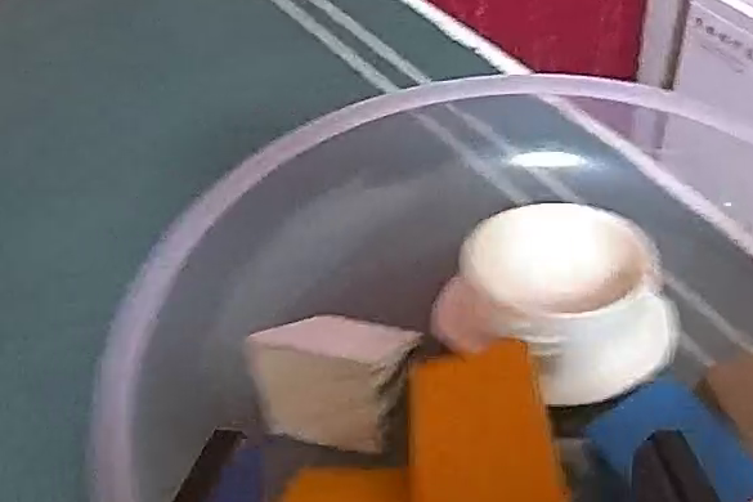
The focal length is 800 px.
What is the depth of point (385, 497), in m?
0.157
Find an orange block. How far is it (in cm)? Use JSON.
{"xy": [487, 474], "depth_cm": 15.6}
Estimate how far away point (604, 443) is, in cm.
17.3
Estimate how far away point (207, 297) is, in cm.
19.7
